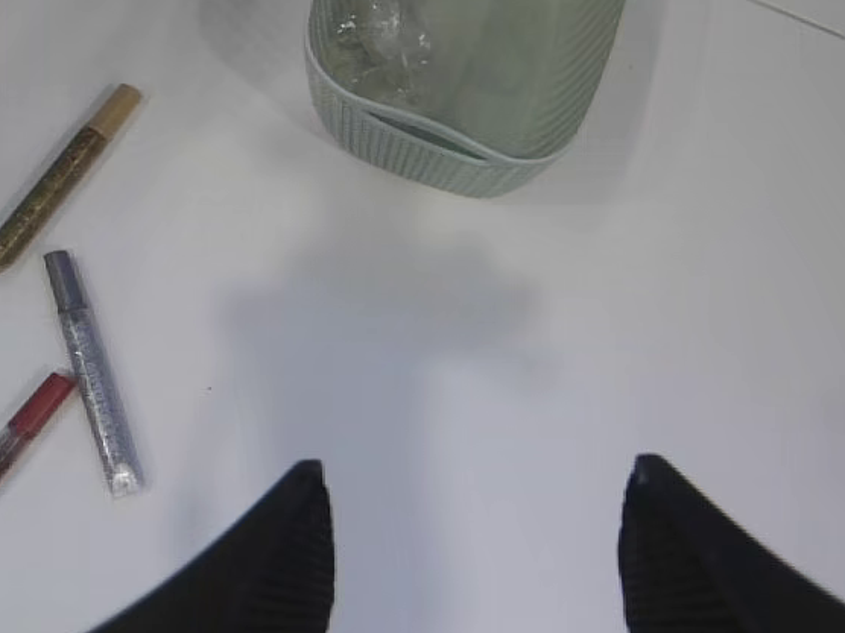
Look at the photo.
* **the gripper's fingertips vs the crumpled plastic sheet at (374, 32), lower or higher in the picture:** Lower
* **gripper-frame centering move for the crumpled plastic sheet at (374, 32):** Left by 50 mm, up by 47 mm
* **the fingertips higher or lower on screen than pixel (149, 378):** Lower
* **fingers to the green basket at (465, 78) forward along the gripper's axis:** 389 mm
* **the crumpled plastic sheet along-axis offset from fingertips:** 358 mm
